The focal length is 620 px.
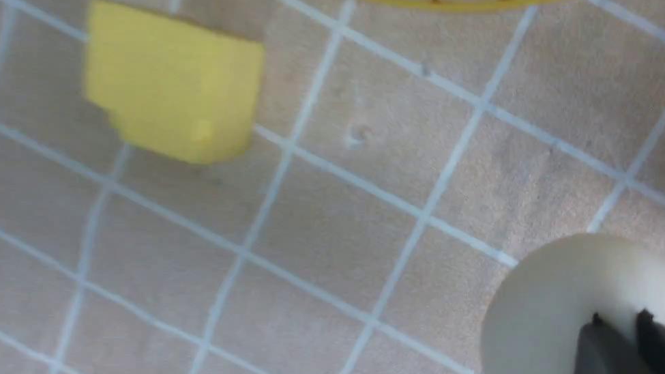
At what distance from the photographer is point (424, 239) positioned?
0.20 meters

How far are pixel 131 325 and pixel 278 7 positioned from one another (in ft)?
0.41

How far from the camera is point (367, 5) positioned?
0.18m

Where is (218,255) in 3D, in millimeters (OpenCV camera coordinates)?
(-39, 23, 213)

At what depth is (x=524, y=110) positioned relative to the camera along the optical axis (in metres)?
0.18

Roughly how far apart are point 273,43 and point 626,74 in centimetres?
10.3

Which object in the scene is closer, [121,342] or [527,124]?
[527,124]

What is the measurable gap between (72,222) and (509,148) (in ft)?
0.49

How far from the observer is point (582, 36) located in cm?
17.1

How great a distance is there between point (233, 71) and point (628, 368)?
4.95 inches

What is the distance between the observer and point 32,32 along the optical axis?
0.21 meters

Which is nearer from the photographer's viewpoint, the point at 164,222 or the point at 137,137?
the point at 137,137

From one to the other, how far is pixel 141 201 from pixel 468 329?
11.8 cm

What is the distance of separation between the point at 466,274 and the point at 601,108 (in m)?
0.07

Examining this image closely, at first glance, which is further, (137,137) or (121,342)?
(121,342)

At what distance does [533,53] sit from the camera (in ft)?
0.57

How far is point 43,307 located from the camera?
23.4 cm

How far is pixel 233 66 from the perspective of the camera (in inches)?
6.77

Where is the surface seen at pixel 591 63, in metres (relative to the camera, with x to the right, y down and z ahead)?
(0.073, -0.035, 0.172)

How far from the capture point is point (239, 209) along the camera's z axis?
0.21 metres

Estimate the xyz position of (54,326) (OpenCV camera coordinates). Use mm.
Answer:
(-102, 52, 235)
